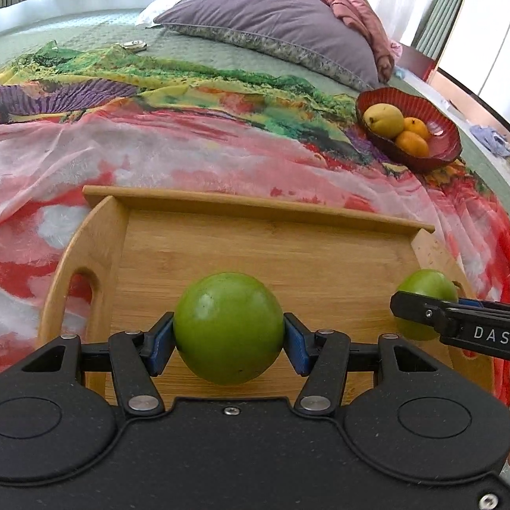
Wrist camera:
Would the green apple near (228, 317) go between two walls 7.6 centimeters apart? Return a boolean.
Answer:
true
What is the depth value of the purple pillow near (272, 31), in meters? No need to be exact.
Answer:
about 0.61 meters
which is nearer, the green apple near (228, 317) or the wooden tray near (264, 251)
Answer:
the green apple
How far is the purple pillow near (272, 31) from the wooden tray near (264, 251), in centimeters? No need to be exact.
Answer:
about 69 centimeters
